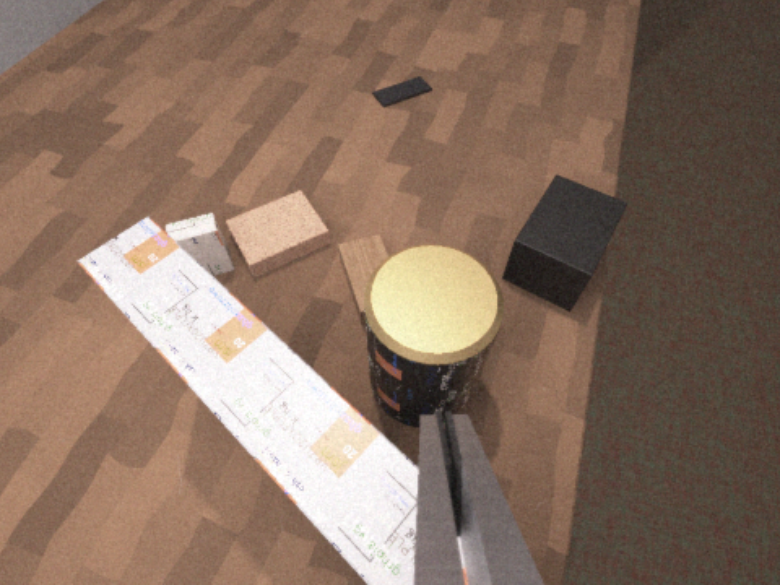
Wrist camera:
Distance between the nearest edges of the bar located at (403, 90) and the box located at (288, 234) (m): 0.155
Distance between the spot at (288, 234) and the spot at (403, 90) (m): 0.236
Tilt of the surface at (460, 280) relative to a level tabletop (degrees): 0
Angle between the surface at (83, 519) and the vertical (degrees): 90
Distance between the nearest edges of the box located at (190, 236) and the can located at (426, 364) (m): 0.139
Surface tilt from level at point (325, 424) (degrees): 0
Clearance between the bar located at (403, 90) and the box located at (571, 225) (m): 0.201
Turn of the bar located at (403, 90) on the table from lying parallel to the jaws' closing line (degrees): 29
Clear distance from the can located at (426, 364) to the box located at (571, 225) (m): 0.071
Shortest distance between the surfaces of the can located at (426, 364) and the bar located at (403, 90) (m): 0.268
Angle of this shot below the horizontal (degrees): 58
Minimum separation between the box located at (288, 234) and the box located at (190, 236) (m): 0.007
